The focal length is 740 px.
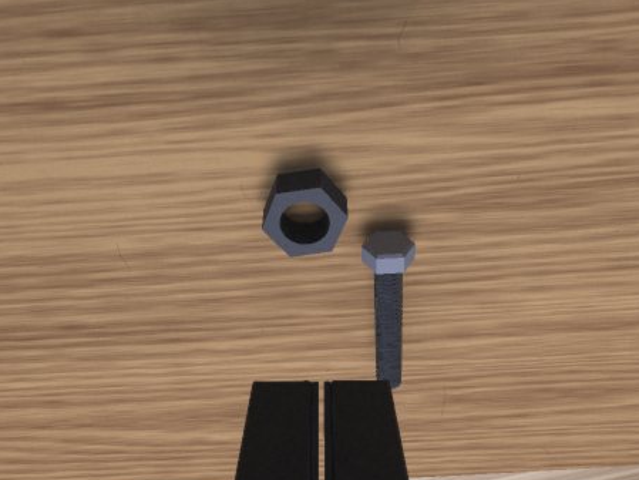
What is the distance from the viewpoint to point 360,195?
0.19 m

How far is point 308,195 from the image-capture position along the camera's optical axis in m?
0.18

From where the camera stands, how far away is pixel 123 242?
0.661ft

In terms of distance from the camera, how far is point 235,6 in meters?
0.17

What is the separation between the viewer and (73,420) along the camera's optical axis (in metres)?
0.24

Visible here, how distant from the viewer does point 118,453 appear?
25.0 cm

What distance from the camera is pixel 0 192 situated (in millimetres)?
192

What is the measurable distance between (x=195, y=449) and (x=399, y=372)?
0.262 ft

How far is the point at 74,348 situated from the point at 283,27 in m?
0.12

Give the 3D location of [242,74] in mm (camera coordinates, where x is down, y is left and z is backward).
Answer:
(-39, 18, -175)

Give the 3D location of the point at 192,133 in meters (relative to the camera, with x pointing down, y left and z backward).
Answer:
(-0.026, 0.031, -0.184)

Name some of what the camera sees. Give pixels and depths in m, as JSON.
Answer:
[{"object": "bolt", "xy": [389, 268], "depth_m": 0.192}, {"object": "nut", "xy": [300, 232], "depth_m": 0.194}]

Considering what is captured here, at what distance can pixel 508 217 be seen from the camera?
198mm
